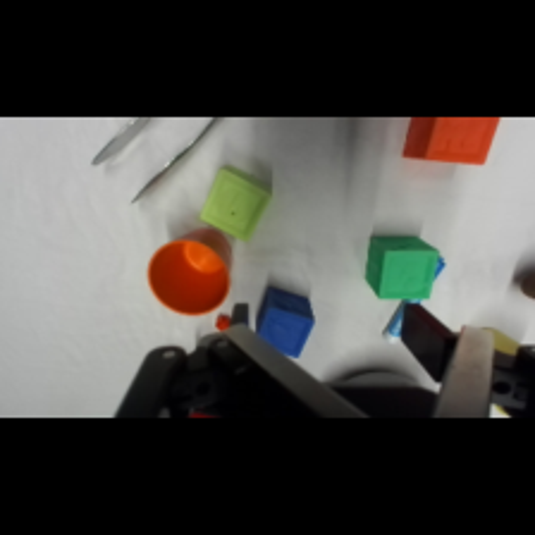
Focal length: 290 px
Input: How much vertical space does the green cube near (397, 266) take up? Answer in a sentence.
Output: Its top is 5.0 cm up.
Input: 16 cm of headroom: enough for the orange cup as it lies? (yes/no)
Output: yes
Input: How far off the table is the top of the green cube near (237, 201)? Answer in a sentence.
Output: It reaches 4.9 cm.
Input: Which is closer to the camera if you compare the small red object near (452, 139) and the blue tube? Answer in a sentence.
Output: It looks like the small red object is nearer.
